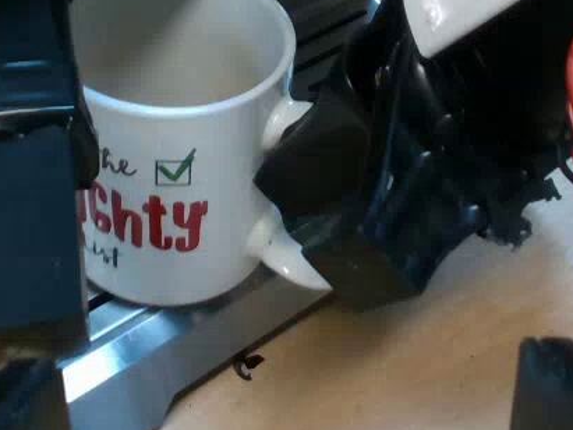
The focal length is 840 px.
I want to know how far the spot at pixel (98, 289) is from the wooden table at (392, 425). No need to be exact. Write numbers in words.
five inches
what depth is the wooden table at (392, 425) at
No need to be exact. Write numbers in words.
fourteen inches
What's the distance to the spot at pixel (255, 41) from the camera position? No need to be exact. Write numbers in words.
eleven inches
